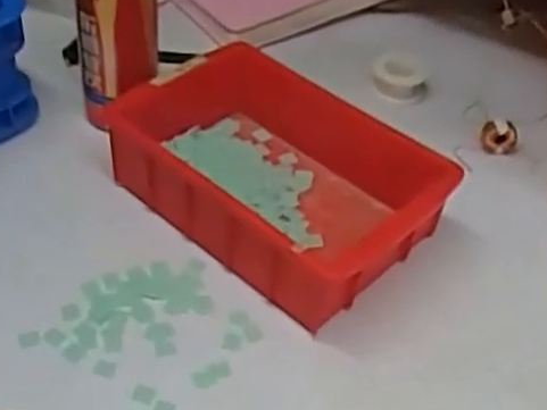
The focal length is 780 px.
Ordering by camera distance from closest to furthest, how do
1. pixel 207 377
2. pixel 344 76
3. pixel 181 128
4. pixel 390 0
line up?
pixel 207 377, pixel 181 128, pixel 344 76, pixel 390 0

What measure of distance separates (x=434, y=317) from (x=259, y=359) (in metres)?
0.116

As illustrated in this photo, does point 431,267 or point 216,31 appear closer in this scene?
point 431,267

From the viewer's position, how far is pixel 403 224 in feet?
1.473

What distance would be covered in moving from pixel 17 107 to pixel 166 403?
0.835ft

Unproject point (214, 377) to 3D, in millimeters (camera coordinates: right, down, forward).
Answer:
(-33, 96, 432)

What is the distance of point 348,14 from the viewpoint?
71.4 cm

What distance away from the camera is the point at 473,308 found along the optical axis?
0.489 meters

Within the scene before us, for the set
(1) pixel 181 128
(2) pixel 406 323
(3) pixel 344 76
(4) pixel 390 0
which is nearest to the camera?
(2) pixel 406 323

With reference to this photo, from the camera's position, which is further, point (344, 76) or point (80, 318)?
point (344, 76)

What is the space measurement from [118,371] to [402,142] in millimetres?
221

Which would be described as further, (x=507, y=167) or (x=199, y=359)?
(x=507, y=167)

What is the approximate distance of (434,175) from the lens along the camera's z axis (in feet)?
1.585

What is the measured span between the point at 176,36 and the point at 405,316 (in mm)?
357

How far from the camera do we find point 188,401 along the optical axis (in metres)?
0.421

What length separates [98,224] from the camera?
0.531 meters

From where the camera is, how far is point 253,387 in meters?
0.430

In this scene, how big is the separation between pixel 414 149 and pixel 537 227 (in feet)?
0.387

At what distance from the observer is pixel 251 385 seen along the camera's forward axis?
432 mm

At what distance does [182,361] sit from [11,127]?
23.3 cm

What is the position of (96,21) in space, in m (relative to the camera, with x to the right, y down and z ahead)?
(-0.118, -0.122, 0.513)

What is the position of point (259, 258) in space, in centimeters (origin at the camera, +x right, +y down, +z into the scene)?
(-0.8, 3.1, 45.1)

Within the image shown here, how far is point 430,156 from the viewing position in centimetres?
48.1
